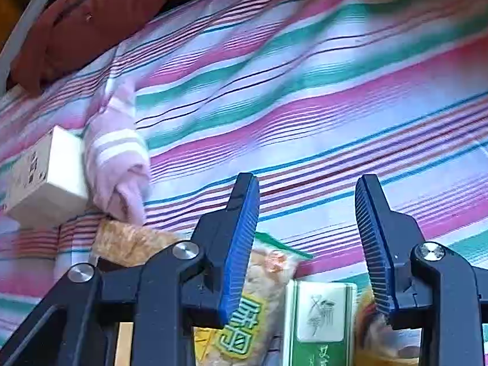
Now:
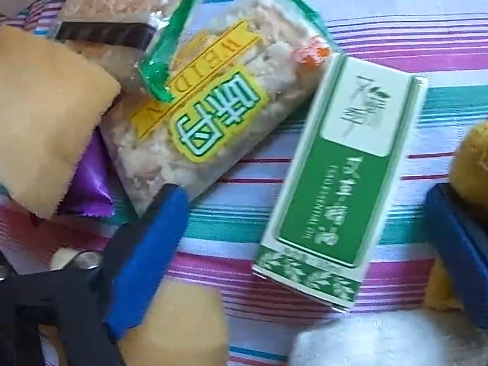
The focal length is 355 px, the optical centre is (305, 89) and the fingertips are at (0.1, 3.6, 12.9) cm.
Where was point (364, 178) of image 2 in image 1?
[333, 356]
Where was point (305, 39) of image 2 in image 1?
[267, 256]
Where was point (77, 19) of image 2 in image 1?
[111, 259]
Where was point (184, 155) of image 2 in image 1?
[235, 357]
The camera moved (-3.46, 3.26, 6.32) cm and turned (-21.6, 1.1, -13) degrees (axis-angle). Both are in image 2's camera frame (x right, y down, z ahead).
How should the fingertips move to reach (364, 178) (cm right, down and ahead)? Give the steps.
In image 1: (333, 356)
Lens distortion: too large to triangulate
Estimated depth ≈ 9.3 cm
Right of the camera = (x - centre x) · depth / focal length = (364 - 305) · 9.3 / 355 = 1.5 cm
Down from the camera = (y - centre y) · depth / focal length = (178 - 89) · 9.3 / 355 = 2.3 cm
From the fingertips = (right, down, depth) - fingertips = (1.5, 2.3, 9.3) - (0.1, 3.6, 12.9) = (1.4, -1.3, -3.6) cm
Is that point where the fingertips would close? no
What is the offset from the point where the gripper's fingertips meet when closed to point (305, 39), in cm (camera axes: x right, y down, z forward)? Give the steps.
In image 1: (267, 256)
Lens distortion: too large to triangulate
Estimated depth ≈ 12.2 cm
Right of the camera = (x - centre x) · depth / focal length = (305 - 305) · 12.2 / 355 = 0.0 cm
Down from the camera = (y - centre y) · depth / focal length = (39 - 89) · 12.2 / 355 = -1.7 cm
From the fingertips = (right, down, depth) - fingertips = (0.0, -1.7, 12.2) - (0.1, 3.6, 12.9) = (-0.1, -5.3, -0.7) cm
Is that point where the fingertips would close? no
